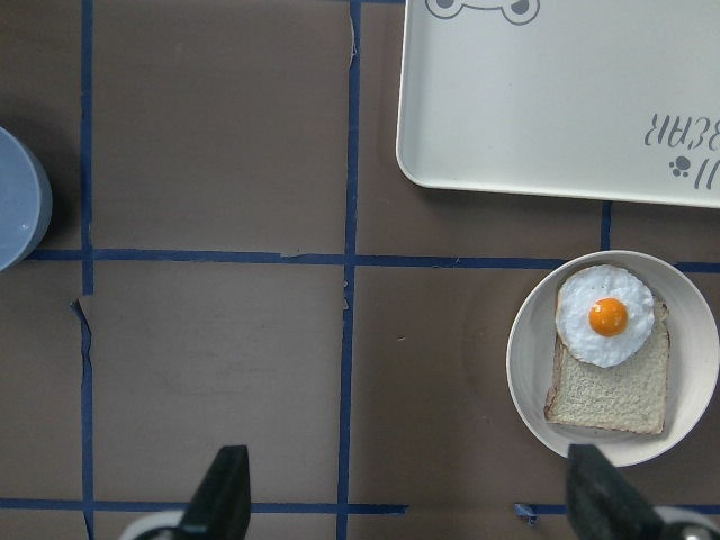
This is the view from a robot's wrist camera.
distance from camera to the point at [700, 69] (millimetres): 482
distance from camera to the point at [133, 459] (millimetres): 487
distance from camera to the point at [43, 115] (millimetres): 467
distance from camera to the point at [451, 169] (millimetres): 479
